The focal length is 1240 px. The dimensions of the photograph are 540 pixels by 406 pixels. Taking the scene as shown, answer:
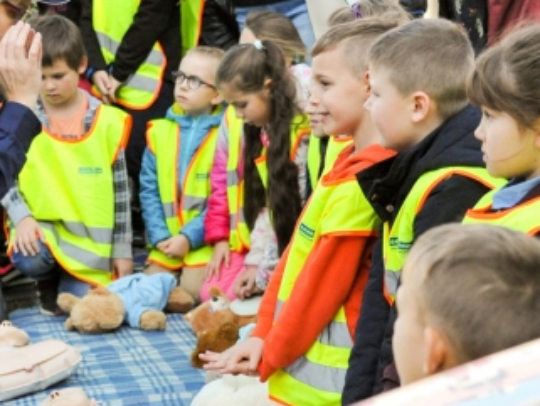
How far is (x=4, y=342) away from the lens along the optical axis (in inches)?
210

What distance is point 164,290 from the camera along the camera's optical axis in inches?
235

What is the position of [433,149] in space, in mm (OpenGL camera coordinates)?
(447, 147, -3455)

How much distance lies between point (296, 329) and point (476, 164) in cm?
93

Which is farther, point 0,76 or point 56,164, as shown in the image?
point 56,164

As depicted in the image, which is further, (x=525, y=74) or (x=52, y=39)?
(x=52, y=39)

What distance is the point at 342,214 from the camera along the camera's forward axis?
3950 millimetres

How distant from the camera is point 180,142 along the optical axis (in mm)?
6280

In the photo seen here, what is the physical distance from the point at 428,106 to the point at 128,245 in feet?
9.59

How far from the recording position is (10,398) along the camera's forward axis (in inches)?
194

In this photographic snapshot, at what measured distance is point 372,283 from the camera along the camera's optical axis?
11.9 ft

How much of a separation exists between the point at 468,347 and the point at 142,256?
5.01 metres

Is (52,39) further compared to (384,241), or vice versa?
(52,39)

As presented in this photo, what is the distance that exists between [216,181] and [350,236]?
2125 mm

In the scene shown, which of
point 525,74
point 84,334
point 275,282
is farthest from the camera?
point 84,334

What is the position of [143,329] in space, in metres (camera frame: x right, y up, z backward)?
(-0.59, -0.59, -5.76)

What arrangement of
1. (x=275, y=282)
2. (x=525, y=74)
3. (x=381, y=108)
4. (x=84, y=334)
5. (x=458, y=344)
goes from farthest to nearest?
(x=84, y=334)
(x=275, y=282)
(x=381, y=108)
(x=525, y=74)
(x=458, y=344)

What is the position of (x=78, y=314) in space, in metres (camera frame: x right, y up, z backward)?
(-0.90, -0.52, -5.75)

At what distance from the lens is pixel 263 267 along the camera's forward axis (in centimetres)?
540

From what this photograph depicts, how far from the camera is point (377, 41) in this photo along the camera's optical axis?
3.60m

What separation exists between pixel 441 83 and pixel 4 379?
89.1 inches

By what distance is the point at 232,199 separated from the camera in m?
5.83

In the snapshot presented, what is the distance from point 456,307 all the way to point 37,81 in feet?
7.05
